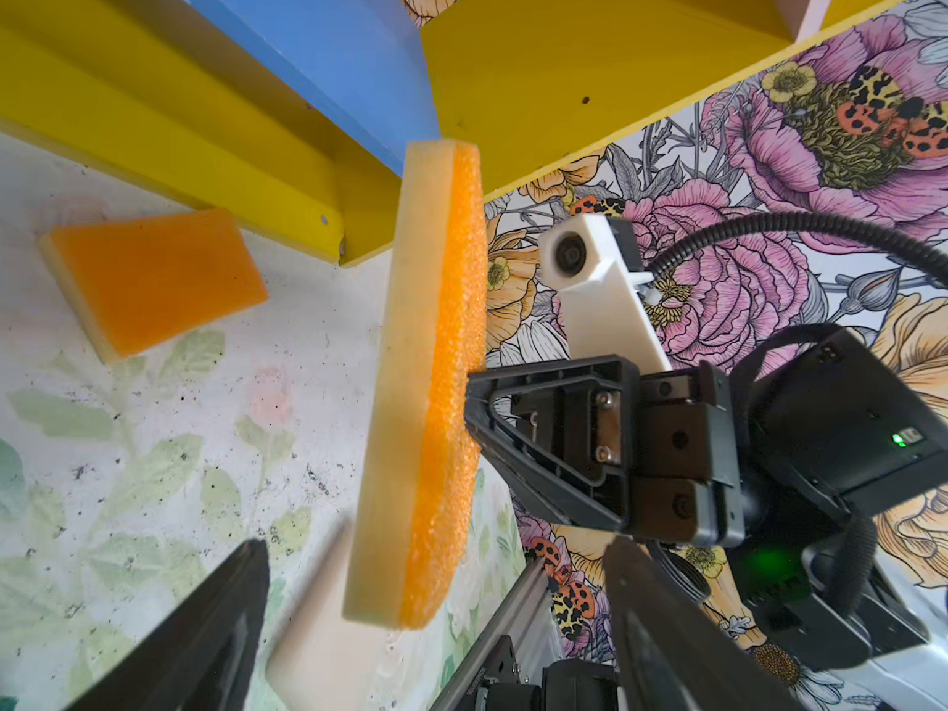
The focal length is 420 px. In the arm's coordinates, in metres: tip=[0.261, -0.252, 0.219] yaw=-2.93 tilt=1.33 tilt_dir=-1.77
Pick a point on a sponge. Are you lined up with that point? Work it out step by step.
Sponge: at (423, 450)
Where the gripper would land if it went straight down: (424, 569)
Gap right in the image ~ -0.011 m
Gap up in the image ~ 0.022 m
Image right, in the arm's axes = (cos(yaw), sin(yaw)) = (cos(-2.93), sin(-2.93)) = (-0.978, -0.210)
Image up, in the arm's axes = (-sin(yaw), cos(yaw)) = (0.210, -0.978)
Move = gap right * image right + gap up * image up = -0.011 * (-0.978, -0.210) + 0.022 * (0.210, -0.978) = (0.015, -0.019) m
Goal = tip + move = (0.261, -0.252) + (0.015, -0.019) = (0.276, -0.271) m
Distance to move = sqrt(0.015**2 + (-0.019)**2) = 0.024 m
Lined up (within 0.02 m)? 0.024 >= 0.02, so no
